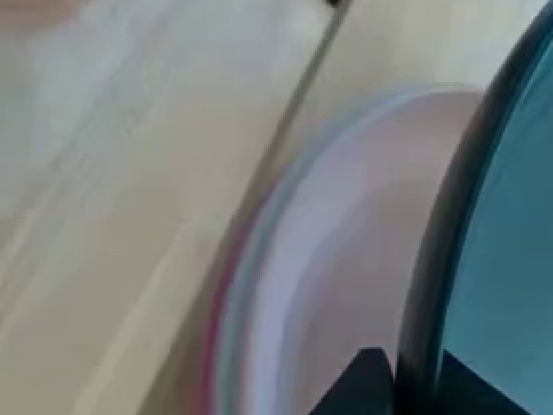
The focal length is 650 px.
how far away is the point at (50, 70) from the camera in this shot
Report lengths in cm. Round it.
Roughly 34 centimetres.

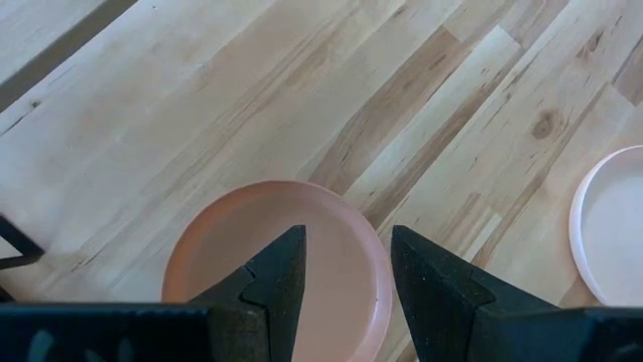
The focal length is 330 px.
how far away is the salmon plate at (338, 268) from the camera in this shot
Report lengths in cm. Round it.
Roughly 29 centimetres.

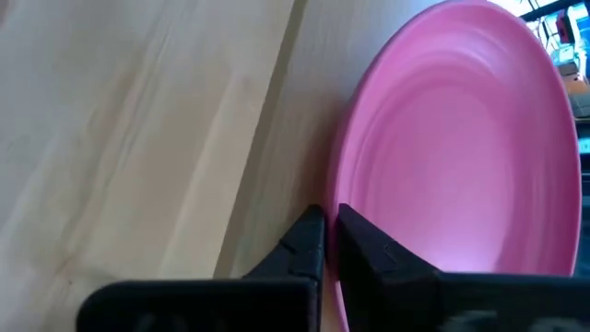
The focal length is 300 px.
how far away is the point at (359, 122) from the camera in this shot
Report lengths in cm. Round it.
Roughly 12 centimetres.

